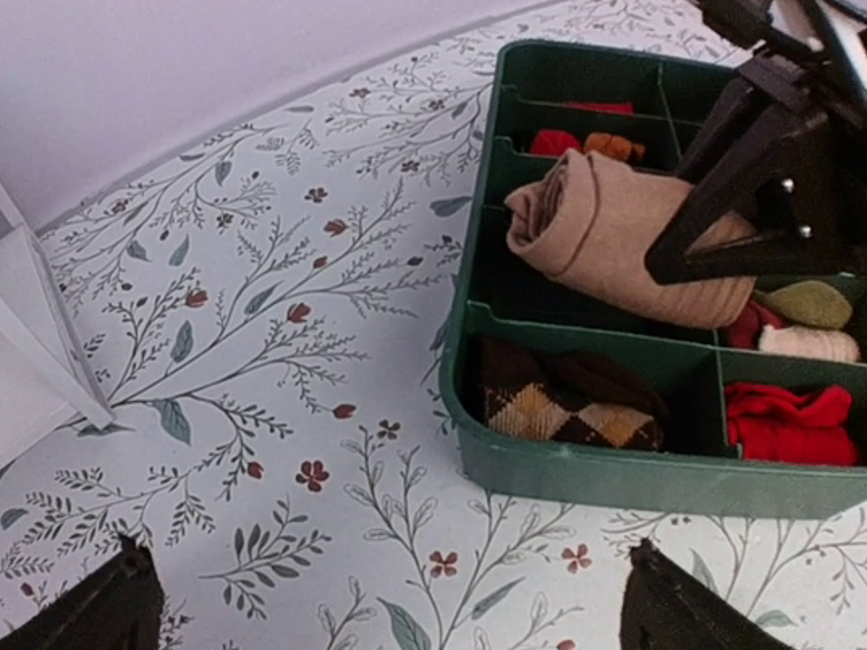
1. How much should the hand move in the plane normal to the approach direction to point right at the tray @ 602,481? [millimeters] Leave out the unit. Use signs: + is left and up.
-85, -61
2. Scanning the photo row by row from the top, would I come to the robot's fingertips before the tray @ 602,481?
no
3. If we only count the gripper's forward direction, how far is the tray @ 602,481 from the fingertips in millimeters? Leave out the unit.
90
